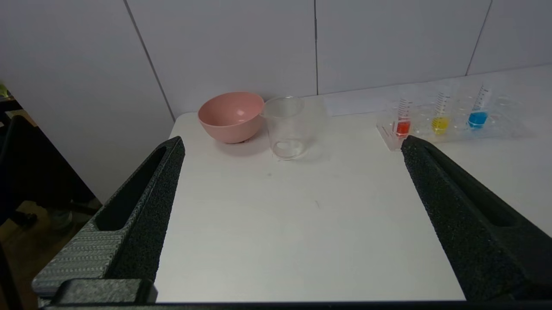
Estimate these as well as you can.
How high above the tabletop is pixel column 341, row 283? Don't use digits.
zero centimetres
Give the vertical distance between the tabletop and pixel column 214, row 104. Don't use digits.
five centimetres
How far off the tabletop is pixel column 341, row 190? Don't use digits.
zero centimetres
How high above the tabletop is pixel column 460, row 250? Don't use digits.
thirty-one centimetres
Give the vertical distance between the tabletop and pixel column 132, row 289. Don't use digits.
thirty-three centimetres
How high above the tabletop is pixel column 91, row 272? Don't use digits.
thirty-three centimetres
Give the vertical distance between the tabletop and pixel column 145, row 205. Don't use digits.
thirty-three centimetres
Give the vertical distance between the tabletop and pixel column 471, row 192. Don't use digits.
thirty-two centimetres
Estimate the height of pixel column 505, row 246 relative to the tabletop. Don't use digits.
thirty-two centimetres
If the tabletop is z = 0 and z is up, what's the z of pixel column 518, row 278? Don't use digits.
thirty-two centimetres
